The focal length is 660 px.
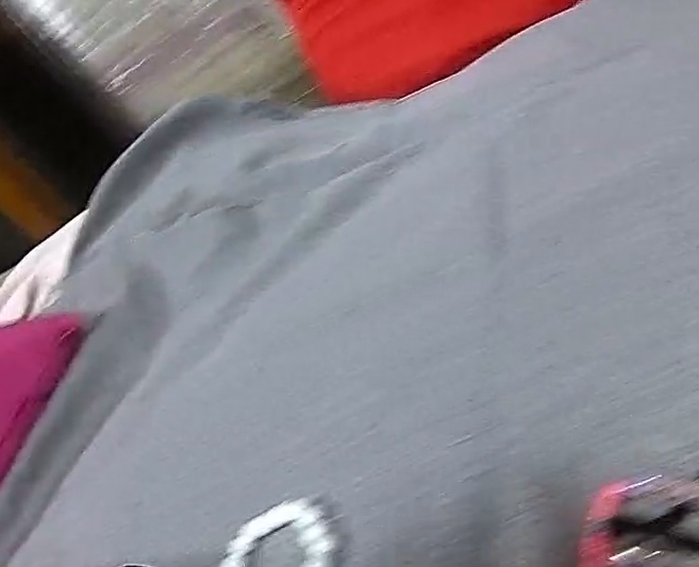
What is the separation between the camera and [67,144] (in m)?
1.002

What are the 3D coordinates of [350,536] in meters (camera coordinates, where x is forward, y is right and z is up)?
(0.249, 0.003, -0.100)

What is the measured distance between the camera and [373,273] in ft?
1.311

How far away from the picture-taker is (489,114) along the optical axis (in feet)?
1.549

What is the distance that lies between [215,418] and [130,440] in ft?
0.274

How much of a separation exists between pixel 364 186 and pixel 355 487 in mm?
277

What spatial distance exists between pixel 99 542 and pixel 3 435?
0.161 m

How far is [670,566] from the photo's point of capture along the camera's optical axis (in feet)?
0.545

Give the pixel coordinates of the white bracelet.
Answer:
(281,555)

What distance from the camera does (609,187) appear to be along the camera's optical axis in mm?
324

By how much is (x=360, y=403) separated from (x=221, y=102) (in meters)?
0.460

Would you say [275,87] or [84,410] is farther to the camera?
[275,87]

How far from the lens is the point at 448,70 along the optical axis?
2.197ft

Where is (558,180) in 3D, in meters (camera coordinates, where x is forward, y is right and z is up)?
(0.357, 0.120, 0.061)

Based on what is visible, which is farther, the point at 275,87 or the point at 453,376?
the point at 275,87

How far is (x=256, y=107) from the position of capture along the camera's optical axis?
2.231 feet

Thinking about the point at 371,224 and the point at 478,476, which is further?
the point at 371,224

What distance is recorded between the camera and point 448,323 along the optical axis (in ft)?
1.043
